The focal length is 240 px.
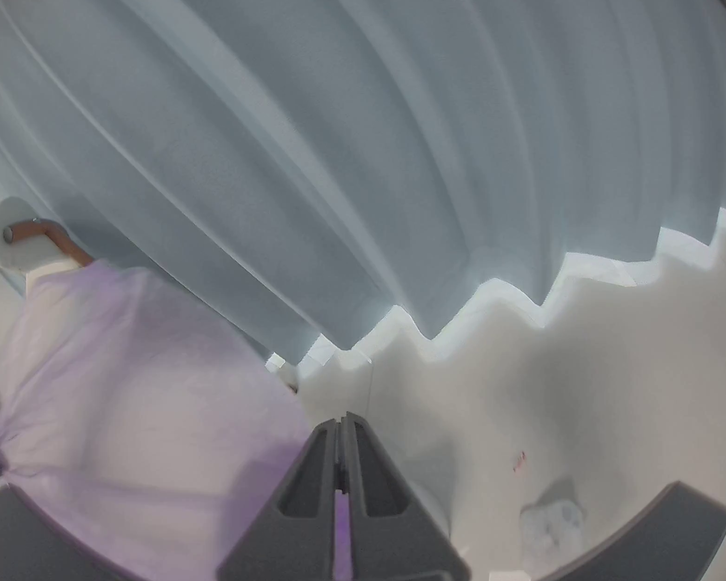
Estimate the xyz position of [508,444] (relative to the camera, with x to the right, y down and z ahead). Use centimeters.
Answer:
(21.9, 22.4, 28.8)

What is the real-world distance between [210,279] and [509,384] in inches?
22.89

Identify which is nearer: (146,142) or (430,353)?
(146,142)

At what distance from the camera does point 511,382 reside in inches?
13.68

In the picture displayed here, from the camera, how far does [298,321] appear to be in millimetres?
477

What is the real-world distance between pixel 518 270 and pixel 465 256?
0.311ft

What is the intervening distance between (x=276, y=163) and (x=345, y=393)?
471mm

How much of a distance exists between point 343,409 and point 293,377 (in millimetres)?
182

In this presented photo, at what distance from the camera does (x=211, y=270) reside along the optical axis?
1.391ft

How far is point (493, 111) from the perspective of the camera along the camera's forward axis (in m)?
0.203

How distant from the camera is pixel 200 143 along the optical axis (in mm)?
263

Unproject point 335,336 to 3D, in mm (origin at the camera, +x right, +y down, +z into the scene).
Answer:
(-58, 98, 503)

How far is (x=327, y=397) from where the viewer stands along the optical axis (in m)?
0.533

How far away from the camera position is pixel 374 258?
13.17 inches

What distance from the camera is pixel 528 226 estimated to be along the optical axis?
296 millimetres

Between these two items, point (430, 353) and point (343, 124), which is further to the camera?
point (430, 353)

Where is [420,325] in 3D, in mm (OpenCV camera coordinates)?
(105, 63, 433)

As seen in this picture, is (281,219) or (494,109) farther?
(281,219)

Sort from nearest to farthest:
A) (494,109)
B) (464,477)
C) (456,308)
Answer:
(494,109) → (464,477) → (456,308)

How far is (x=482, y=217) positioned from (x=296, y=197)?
293mm

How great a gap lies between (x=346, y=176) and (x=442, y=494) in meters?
0.461

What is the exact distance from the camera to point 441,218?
0.350 metres

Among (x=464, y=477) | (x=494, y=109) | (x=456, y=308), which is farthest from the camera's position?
(x=456, y=308)
